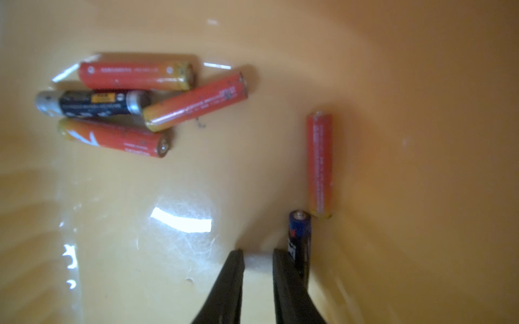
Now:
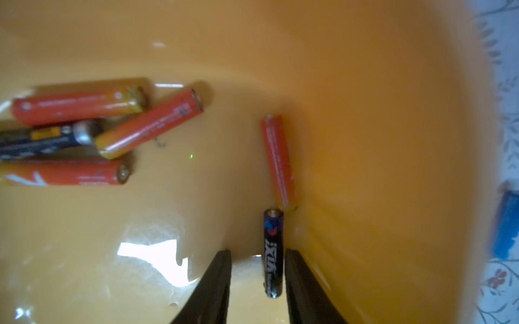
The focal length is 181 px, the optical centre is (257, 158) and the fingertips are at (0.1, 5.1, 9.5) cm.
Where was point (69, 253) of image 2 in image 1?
[109, 209]
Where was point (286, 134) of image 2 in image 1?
[333, 136]
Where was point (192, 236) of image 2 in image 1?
[217, 220]
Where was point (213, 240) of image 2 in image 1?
[237, 229]
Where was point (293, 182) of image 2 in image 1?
[331, 189]
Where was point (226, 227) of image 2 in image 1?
[253, 218]
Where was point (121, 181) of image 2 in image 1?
[160, 154]
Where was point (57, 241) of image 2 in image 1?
[101, 197]
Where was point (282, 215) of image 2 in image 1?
[308, 219]
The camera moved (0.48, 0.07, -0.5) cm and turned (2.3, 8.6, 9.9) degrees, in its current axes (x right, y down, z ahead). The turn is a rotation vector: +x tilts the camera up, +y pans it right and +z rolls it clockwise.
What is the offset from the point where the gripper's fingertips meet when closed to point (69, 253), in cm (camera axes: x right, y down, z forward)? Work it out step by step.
Match in image 1: (109, 209)
Lens distortion: small
Corrected for the turn = (109, 209) rotated by (-2.3, -8.6, -9.9) degrees = (68, 257)
Shift in y = 257 - 253 = 4 px, too small to triangulate
Depth by eye ≈ 8.6 cm
Right of the camera ≈ -8.9 cm
Down from the camera ≈ 4.2 cm
Offset = (right, down, depth) - fingertips = (-8.9, 4.2, 8.6) - (0.1, 5.1, 9.5) = (-9.0, -0.9, -0.9) cm
Would closing now pinch that exact spot? no
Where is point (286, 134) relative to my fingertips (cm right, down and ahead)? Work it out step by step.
Match in image 1: (333, 136)
Lens distortion: small
Corrected for the turn = (333, 136) rotated by (-2.3, -8.6, -9.9) degrees = (299, 134)
Shift in x = 299 - 286 = 13 px
Pixels from centre = 299 - 257 = 42 px
Depth = (focal length × move right - pixels from centre × move ahead) / shift = (181 × 0.48 - 42 × (-0.5)) / 13 = (86.88 - (-21)) / 13 = 107.88 / 13 = 8.3 cm
Right of the camera = (x - centre x) × depth / focal length = (286 - 257) × 8.3 / 181 = 1.3 cm
Down from the camera = (y - centre y) × depth / focal length = (134 - 158) × 8.3 / 181 = -1.1 cm
Offset = (right, down, depth) - fingertips = (1.3, -1.1, 8.3) - (0.1, 5.1, 9.5) = (1.2, -6.2, -1.2) cm
Would closing now pinch that exact spot? no
